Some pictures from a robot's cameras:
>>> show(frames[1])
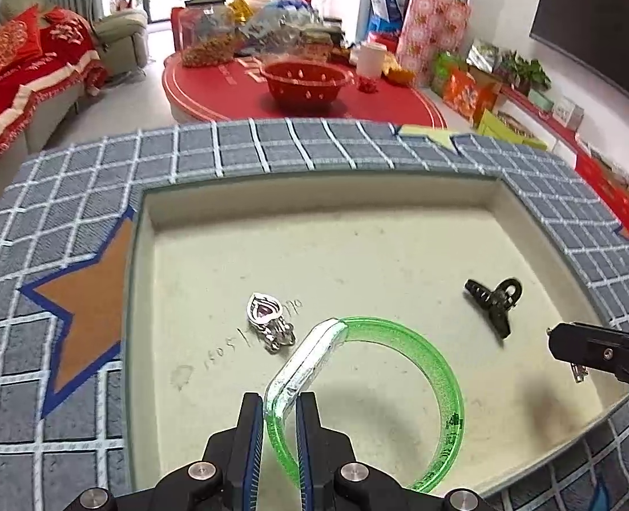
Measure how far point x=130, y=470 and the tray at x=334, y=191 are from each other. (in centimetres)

I get 21.2 centimetres.

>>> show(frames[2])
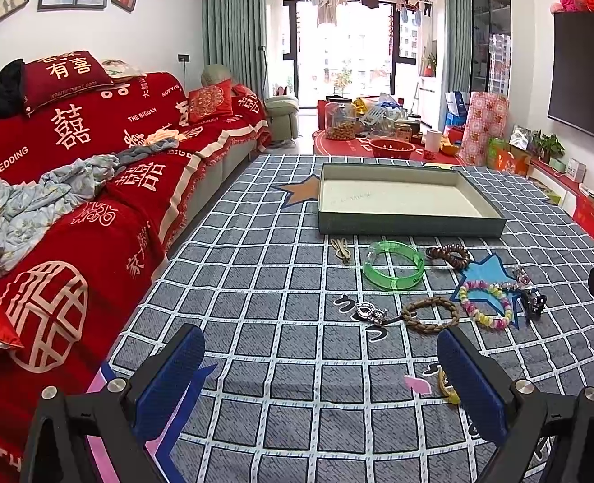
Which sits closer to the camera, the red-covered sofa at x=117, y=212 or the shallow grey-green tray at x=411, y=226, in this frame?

I'd say the shallow grey-green tray.

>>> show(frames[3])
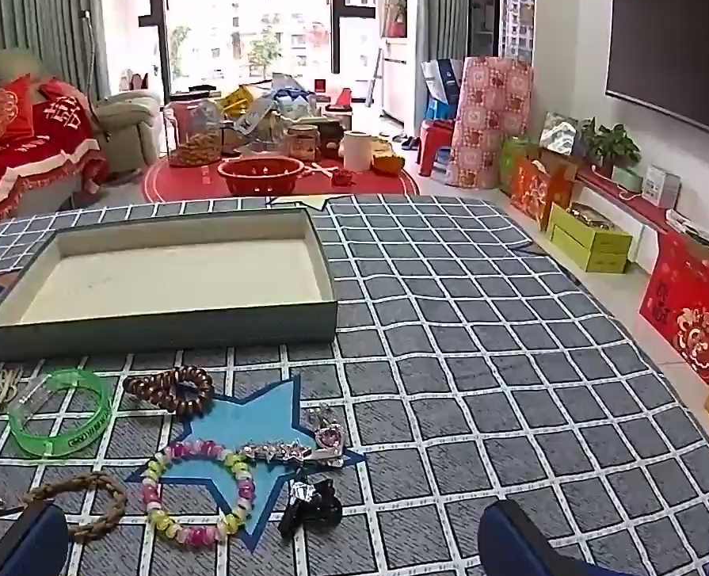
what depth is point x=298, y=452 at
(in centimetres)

It's roughly 26.8 centimetres from the lens.

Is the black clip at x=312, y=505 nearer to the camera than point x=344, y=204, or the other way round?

Closer: the black clip at x=312, y=505

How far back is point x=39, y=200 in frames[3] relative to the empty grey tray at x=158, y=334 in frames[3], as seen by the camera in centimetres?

Close to 129.1 centimetres.

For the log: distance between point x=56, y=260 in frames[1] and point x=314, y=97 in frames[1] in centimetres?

About 56.5 centimetres.

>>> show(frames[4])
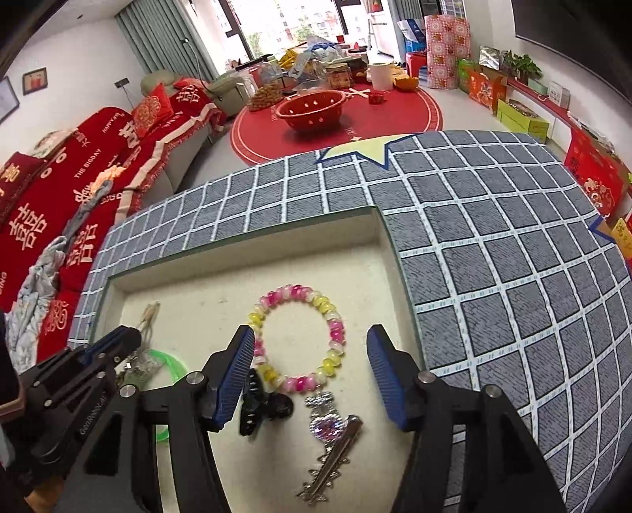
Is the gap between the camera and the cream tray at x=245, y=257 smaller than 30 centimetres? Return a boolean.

True

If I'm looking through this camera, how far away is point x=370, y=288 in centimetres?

The depth is 15.9 centimetres.

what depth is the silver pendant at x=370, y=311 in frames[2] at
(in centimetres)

Looks like 26.0 centimetres.

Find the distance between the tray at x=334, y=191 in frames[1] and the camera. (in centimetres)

25.0 centimetres, roughly.

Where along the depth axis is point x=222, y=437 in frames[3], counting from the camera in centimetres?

Roughly 27.8 centimetres from the viewpoint.

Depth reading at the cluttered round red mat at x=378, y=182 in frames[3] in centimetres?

119.2 centimetres.

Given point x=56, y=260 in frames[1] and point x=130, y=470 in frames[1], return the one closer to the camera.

I'd say point x=130, y=470 in frames[1].

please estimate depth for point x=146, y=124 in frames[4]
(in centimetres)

Its depth is about 136.0 centimetres.

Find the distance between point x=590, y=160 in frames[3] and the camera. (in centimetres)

The depth is 236.8 centimetres.

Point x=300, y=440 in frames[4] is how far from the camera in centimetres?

Close to 11.6 centimetres.

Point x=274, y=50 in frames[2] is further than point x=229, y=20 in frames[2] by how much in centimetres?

82.0 centimetres, approximately.

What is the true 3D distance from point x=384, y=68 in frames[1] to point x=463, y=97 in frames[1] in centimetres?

That's roughly 141.9 centimetres.

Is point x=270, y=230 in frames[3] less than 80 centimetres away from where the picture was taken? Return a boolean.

True

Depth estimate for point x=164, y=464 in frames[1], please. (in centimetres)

Depth: 12.7 centimetres.

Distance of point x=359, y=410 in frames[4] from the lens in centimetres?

Estimated at 11.9 centimetres.

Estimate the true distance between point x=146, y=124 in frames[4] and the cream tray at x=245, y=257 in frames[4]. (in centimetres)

The distance is about 206.7 centimetres.

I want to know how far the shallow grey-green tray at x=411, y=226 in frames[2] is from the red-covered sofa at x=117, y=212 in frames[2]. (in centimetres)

I'd say 86.9 centimetres.

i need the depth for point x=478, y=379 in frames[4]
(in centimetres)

I'd estimate 10.8 centimetres.

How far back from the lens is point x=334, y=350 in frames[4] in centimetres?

Roughly 13.7 centimetres from the viewpoint.

